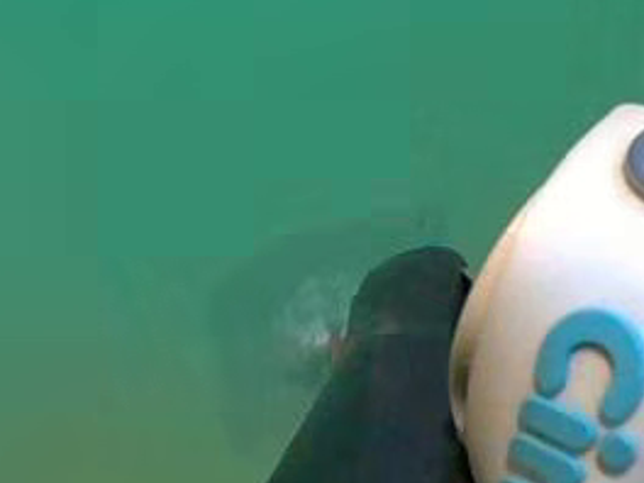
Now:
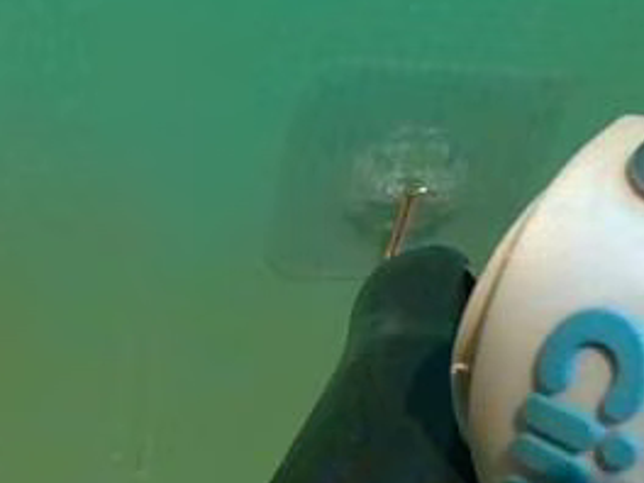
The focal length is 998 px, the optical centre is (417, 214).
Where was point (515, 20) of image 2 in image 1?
[372, 161]
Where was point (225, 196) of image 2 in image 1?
[172, 390]
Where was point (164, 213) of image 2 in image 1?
[123, 421]
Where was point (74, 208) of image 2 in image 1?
[40, 442]
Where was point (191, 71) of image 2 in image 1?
[100, 295]
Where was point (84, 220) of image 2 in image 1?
[53, 450]
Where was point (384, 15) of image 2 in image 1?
[252, 195]
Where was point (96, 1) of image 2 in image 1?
out of view
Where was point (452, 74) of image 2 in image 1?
[335, 224]
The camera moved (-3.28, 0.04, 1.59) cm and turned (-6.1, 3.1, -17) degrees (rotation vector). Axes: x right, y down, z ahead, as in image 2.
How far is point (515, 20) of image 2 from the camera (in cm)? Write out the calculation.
Same point in image 1: (372, 161)
Lens distortion: small
Corrected for the turn = (372, 161) rotated by (6.1, -3.1, 17) degrees = (351, 35)
Shift in x = 351 − 515 = -164 px
Pixels from centre = 351 − 417 = -66 px
Depth = (focal length × move right − pixels from centre × move ahead) / shift = (998 × (-3.28) − (-66) × 1.59) / (-164) = (-3273.44 − (-104.94)) / (-164) = -3168.5 / (-164) = 19.3 cm
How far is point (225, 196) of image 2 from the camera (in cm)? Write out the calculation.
Same point in image 1: (172, 390)
Lens distortion: small
Corrected for the turn = (172, 390) rotated by (6.1, -3.1, 17) degrees = (92, 198)
Shift in x = 92 − 225 = -133 px
Pixels from centre = 92 − 417 = -325 px
Depth = (focal length × move right − pixels from centre × move ahead) / shift = (998 × (-3.28) − (-325) × 1.59) / (-133) = (-3273.44 − (-516.75)) / (-133) = -2756.69 / (-133) = 20.7 cm
